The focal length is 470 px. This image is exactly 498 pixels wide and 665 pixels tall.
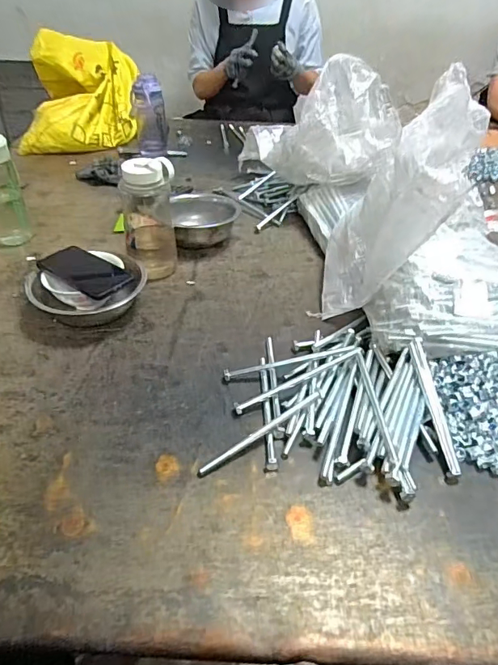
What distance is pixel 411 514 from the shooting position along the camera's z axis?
1.737 ft

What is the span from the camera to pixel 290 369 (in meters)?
0.691

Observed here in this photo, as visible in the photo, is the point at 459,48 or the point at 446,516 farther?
the point at 459,48

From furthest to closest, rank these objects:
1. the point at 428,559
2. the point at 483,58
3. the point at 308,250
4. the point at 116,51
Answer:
1. the point at 483,58
2. the point at 116,51
3. the point at 308,250
4. the point at 428,559

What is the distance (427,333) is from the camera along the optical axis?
26.51 inches

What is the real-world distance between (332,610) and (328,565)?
0.043 metres

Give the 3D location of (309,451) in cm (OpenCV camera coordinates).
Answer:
(7.5, 14.8, 58.5)

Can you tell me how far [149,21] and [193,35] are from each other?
696mm

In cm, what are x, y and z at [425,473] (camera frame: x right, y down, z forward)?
(21.4, 17.1, 56.9)

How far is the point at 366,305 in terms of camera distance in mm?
740

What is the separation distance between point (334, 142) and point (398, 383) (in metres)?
0.537

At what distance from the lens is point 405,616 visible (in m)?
0.448

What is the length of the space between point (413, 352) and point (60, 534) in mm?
500

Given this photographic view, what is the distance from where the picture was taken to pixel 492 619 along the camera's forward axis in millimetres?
445

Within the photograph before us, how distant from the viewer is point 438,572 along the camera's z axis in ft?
1.576

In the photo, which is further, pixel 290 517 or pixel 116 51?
pixel 116 51

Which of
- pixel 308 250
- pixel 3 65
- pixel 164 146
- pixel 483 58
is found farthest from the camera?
pixel 3 65

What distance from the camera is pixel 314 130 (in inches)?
37.23

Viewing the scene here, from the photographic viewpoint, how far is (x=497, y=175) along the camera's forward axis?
1250 millimetres

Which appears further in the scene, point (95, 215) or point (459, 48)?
point (459, 48)

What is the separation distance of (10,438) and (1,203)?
515 millimetres

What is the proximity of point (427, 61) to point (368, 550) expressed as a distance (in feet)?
7.656

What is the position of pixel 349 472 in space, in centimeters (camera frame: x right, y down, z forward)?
(12.0, 16.6, 55.9)
